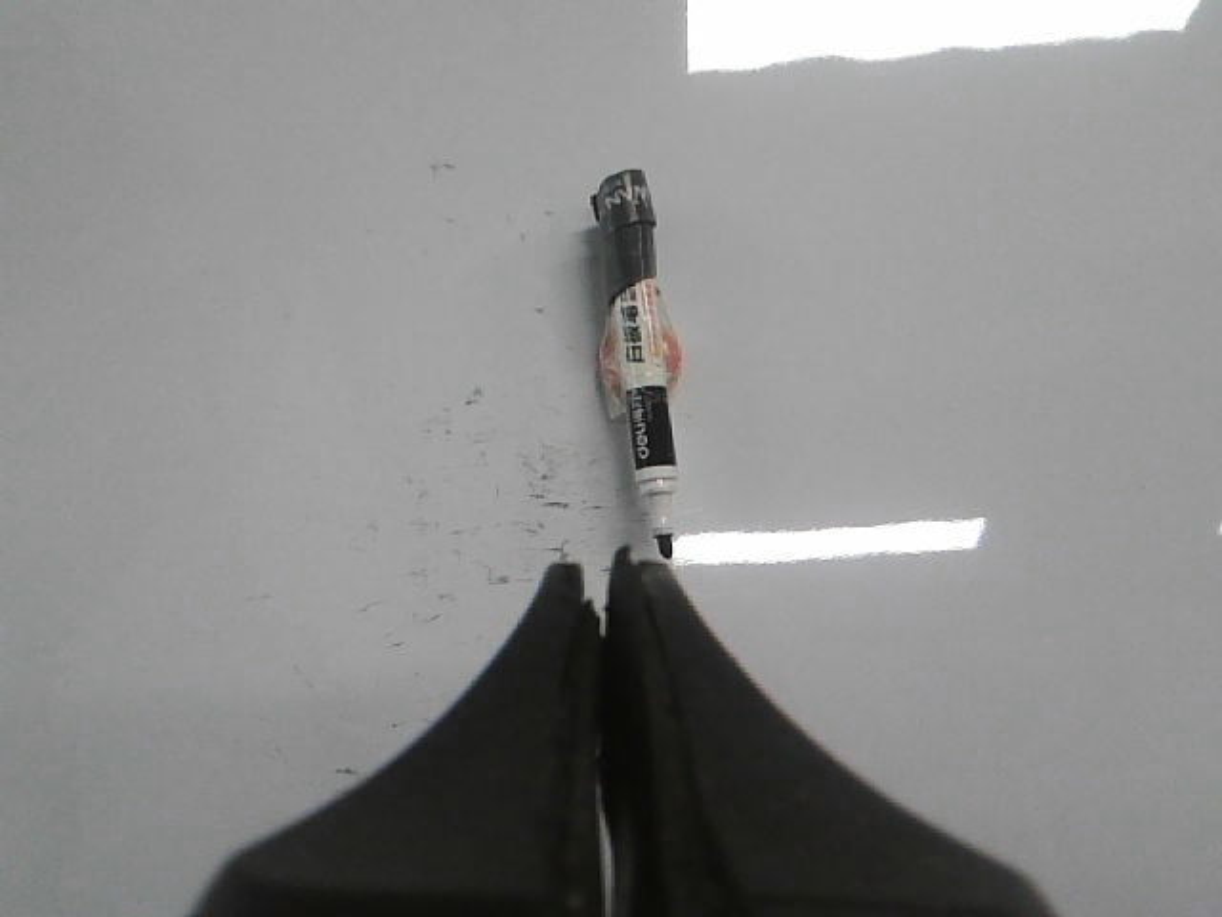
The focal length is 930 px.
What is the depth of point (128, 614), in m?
0.331
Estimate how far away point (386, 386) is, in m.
0.347
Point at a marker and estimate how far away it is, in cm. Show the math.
Position in the image: (638, 362)
Endpoints: (631, 170), (647, 514)
Size in the image = √((647 − 631)² + (514 − 170)²) = 344 px
Actual size ≈ 12.1 cm
Depth = focal length × actual size ÷ size in the image = 930 × 12.1 ÷ 344 = 32.7 cm
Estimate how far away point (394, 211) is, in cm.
36.0
